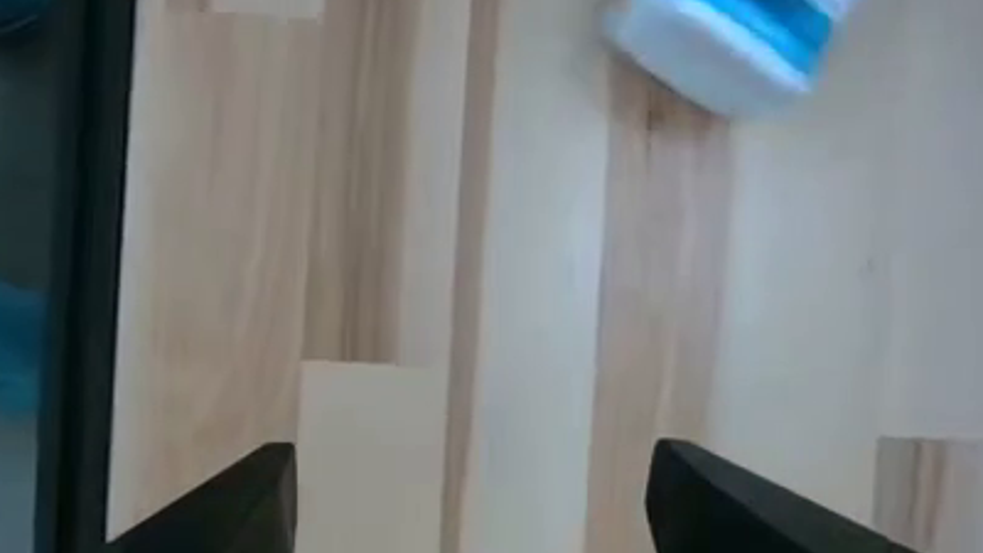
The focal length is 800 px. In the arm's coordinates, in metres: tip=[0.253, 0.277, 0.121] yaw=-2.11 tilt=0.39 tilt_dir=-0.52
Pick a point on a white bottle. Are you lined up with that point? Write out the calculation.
White bottle: at (731, 8)
Where the gripper would land: (443, 418)
Error right in the image ≈ 0.070 m
Error up in the image ≈ 0.106 m
Image right, in the arm's axes = (cos(yaw), sin(yaw)) = (cos(-2.11), sin(-2.11)) = (-0.513, -0.858)
Image up, in the arm's axes = (-sin(yaw), cos(yaw)) = (0.858, -0.513)
Move = error right × image right + error up × image up = 0.070 × (-0.513, -0.858) + 0.106 × (0.858, -0.513) = (0.055, -0.114) m
New position = tip + move = (0.253, 0.277) + (0.055, -0.114) = (0.308, 0.163) m
Distance to move = √(0.055² + (-0.114)²) = 0.127 m
Lined up (within 0.02 m)? 0.127 ≥ 0.02, so no
